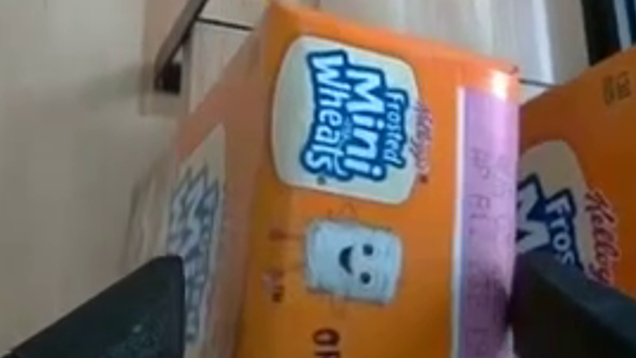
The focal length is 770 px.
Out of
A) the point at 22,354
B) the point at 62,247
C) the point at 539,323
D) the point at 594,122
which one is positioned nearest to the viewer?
the point at 22,354

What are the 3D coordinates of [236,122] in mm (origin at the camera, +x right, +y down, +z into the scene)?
(-12, -9, 117)

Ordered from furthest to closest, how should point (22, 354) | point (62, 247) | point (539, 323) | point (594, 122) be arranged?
point (62, 247)
point (594, 122)
point (539, 323)
point (22, 354)

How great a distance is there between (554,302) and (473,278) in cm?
1.6

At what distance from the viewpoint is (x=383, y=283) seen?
4.07 inches

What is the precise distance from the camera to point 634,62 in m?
0.141

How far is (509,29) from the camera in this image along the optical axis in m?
0.344

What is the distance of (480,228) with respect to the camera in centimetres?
11.1

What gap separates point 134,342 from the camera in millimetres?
80

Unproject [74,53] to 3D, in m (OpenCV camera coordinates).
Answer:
(-0.084, -0.044, 0.264)

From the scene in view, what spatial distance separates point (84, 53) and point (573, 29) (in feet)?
0.725

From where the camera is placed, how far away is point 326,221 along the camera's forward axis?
103mm

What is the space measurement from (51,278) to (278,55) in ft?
0.539

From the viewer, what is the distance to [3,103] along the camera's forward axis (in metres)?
0.251

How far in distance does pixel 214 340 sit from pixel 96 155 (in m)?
0.169

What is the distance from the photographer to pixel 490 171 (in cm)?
11.4

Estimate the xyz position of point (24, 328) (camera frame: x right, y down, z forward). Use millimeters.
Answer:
(-91, 46, 238)

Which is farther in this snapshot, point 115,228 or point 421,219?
point 115,228

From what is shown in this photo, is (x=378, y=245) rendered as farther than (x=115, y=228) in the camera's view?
No

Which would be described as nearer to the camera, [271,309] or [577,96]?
[271,309]

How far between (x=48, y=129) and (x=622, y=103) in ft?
0.602

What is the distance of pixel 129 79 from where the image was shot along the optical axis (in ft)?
0.885
